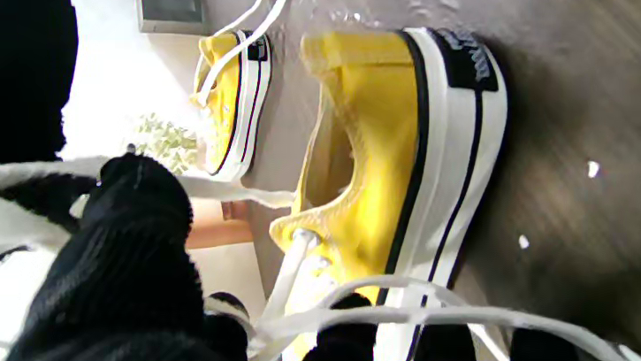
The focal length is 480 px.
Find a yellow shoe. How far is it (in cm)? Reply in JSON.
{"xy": [406, 140], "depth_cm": 14.7}
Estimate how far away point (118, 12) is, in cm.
75.7
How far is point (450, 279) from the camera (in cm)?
19.3
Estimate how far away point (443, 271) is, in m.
0.177
